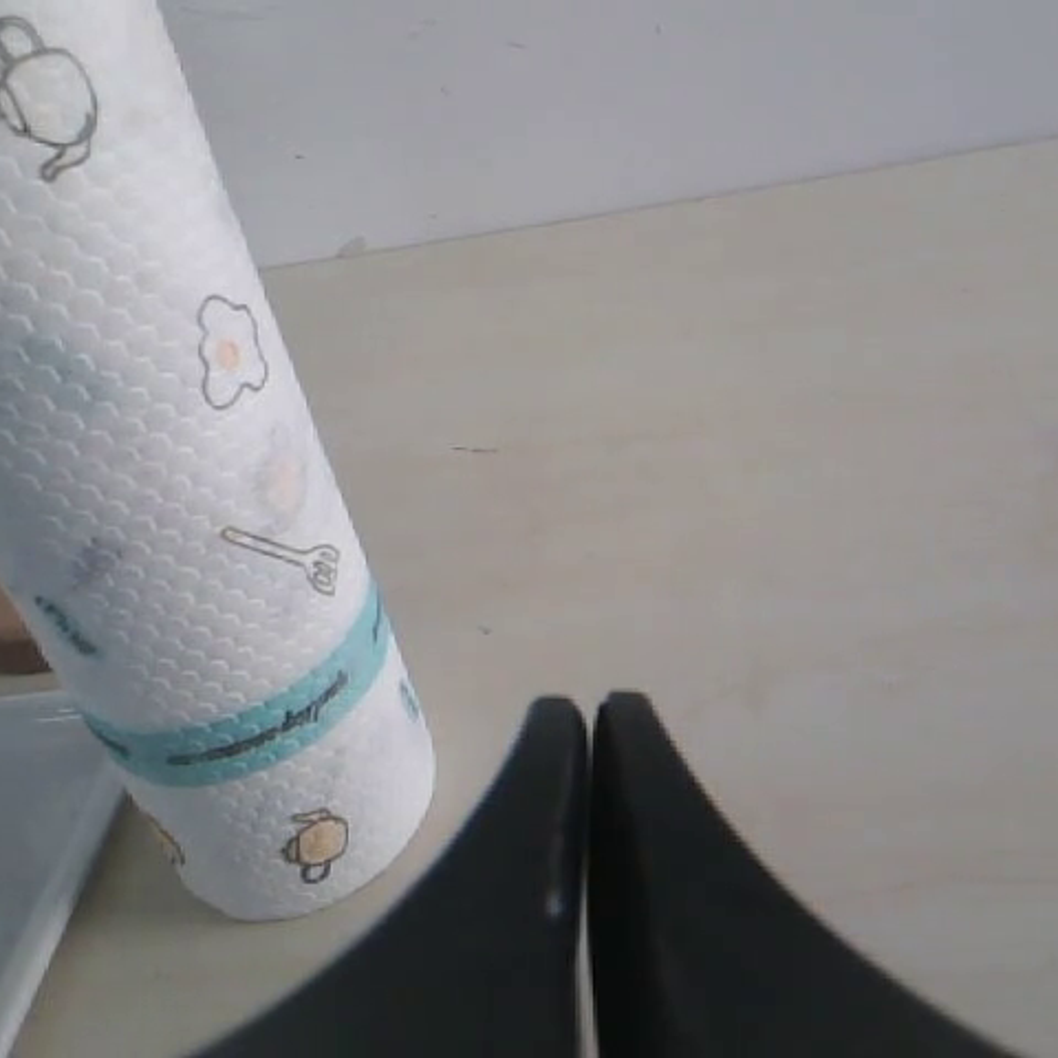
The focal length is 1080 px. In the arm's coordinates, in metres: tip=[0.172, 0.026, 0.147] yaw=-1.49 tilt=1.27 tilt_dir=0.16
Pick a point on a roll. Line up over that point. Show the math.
Roll: pixel (184, 505)
Spot straight below the gripper: below the picture
Offset right in the picture ≈ -0.098 m
Offset up in the picture ≈ 0.109 m
Picture right, in the arm's axes = (cos(yaw), sin(yaw)) = (cos(-1.49), sin(-1.49)) = (0.081, -0.997)
Picture up, in the arm's axes = (-sin(yaw), cos(yaw)) = (0.997, 0.081)
Move = offset right * picture right + offset up * picture up = -0.098 * (0.081, -0.997) + 0.109 * (0.997, 0.081) = (0.101, 0.107) m
New position = tip + move = (0.172, 0.026) + (0.101, 0.107) = (0.273, 0.133) m
Length of the move = sqrt(0.101^2 + 0.107^2) = 0.147 m
Lined up before moving (within 0.02 m)? 0.147 >= 0.02, so no
